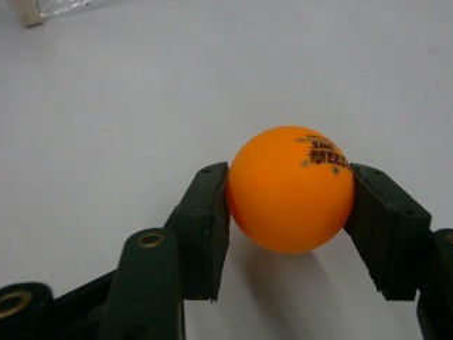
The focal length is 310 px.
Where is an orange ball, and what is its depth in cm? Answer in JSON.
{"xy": [289, 190], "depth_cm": 6.9}
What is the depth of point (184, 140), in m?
0.15
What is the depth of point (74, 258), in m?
0.12
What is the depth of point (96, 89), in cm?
15.4
